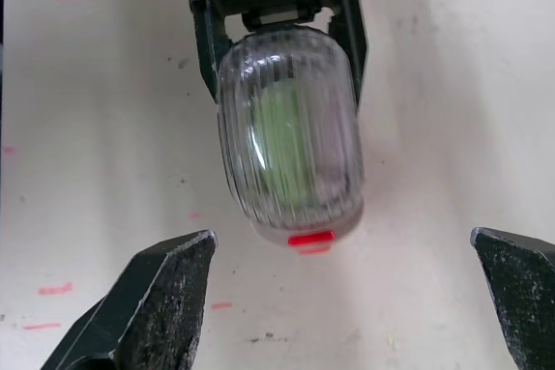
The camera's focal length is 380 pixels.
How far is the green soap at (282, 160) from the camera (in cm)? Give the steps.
Physical span ≈ 3.9 cm
Opposite edges: (272, 84), (289, 206)
Span in the image = √((289 − 272)² + (206 − 84)²) = 123 px
Distance from the camera = focal length × physical span ÷ span in the image = 380 × 3.9 ÷ 123 = 12.0 cm
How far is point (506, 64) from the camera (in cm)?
22.0
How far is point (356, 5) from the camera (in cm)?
14.8
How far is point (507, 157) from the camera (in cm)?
20.9
